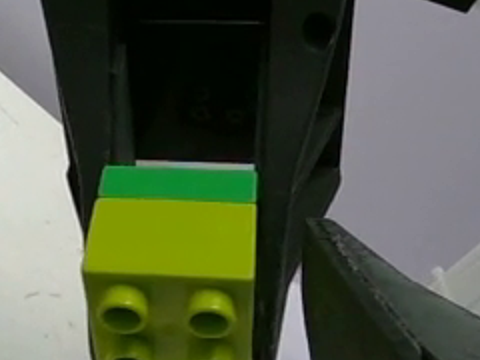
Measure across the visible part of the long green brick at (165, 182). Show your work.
True span: about 3.1 cm
Opposite edges: (103, 180), (256, 186)
Span in the image = sqrt((256 - 103)^2 + (186 - 180)^2) = 153 px
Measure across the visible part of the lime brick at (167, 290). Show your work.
True span: about 3.1 cm
Opposite edges: (86, 288), (252, 294)
Span in the image = sqrt((252 - 86)^2 + (294 - 288)^2) = 166 px
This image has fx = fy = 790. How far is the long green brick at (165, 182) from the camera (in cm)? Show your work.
Distance from the camera = focal length * true span / span in the image = 790 * 3.1 / 153 = 16.0 cm
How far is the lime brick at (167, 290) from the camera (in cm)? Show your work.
Distance from the camera = focal length * true span / span in the image = 790 * 3.1 / 166 = 14.8 cm
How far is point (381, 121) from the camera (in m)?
0.771
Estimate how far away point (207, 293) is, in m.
0.144
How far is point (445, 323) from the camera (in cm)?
9.2
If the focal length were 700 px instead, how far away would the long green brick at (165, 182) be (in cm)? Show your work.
Distance from the camera = focal length * true span / span in the image = 700 * 3.1 / 153 = 14.2 cm
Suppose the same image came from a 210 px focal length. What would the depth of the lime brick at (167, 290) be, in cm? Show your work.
Distance from the camera = focal length * true span / span in the image = 210 * 3.1 / 166 = 3.9 cm
